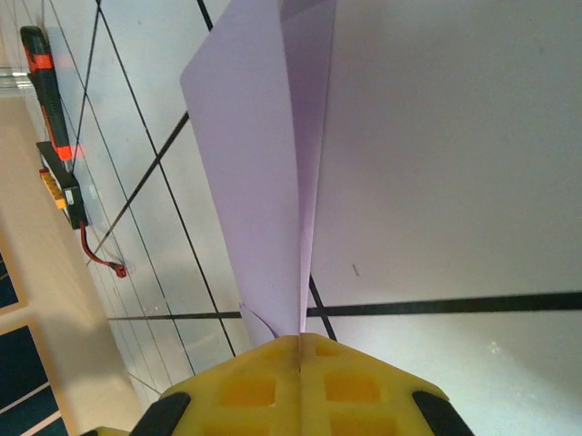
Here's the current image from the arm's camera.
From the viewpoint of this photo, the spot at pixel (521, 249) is 7.4 centimeters away.
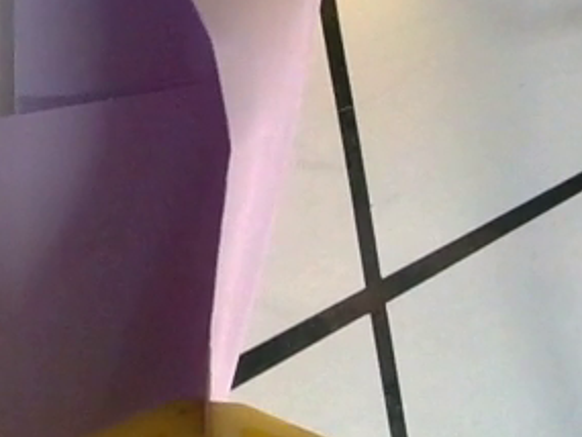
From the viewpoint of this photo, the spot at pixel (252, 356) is 11.3 centimeters away.
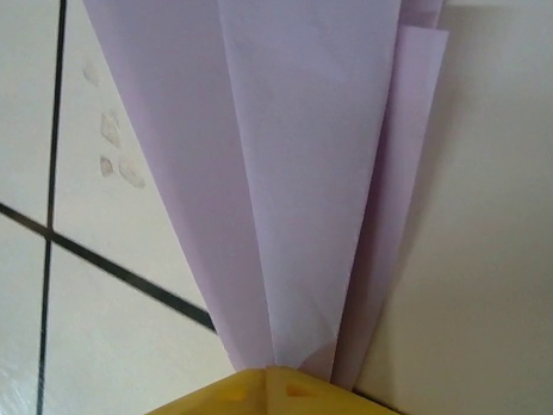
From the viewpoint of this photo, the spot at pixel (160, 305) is 11.5 centimeters away.
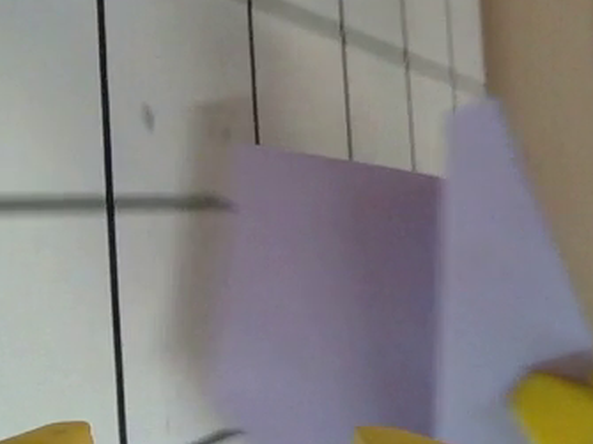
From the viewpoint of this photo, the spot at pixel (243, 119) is 32.7 centimeters away.
